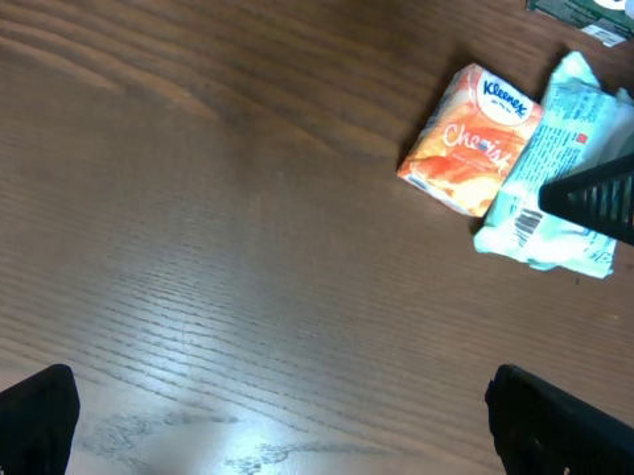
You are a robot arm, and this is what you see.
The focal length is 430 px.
How far is the green box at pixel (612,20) in front of your fingers, counting only the direction they point? Answer in a sentence. I'd say 21 centimetres.
Needed: the hand-frame displacement taking the fingertips to the orange Kleenex pack. Answer in a sentence. Move 11 centimetres to the right, 2 centimetres up and 17 centimetres forward.
how far left-right is the green box relative to the hand
Tell me briefly. Around 20 centimetres to the right.
vertical distance from gripper axis to the green box (end-effector frame)? Answer in a sentence. Go 8 centimetres up.
